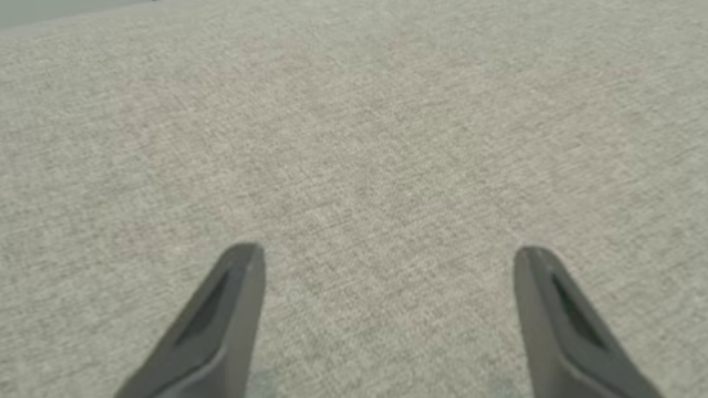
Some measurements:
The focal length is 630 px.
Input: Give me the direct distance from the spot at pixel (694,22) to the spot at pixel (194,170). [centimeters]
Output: approx 22.3 cm
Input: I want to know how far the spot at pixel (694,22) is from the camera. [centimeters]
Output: About 26.8 cm.
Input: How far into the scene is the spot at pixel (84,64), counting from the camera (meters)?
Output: The camera is 0.221 m from the spot at pixel (84,64).
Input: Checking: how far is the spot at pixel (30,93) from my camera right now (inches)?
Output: The camera is 8.0 in from the spot at pixel (30,93).
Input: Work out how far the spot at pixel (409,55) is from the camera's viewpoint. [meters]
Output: It's 0.228 m away.
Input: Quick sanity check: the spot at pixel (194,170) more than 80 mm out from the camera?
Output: yes
